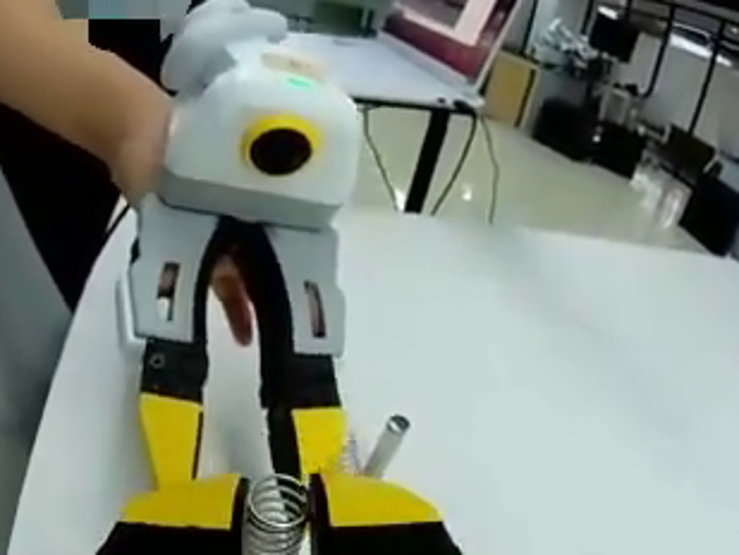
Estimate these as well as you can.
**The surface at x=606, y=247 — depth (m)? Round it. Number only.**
0.75

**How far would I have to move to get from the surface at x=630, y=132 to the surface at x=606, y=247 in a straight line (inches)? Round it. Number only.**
190

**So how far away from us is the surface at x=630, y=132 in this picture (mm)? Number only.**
4688

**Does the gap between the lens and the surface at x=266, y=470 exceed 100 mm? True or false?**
True

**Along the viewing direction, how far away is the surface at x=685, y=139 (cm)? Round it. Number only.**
447

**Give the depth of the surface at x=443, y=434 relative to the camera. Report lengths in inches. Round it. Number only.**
14

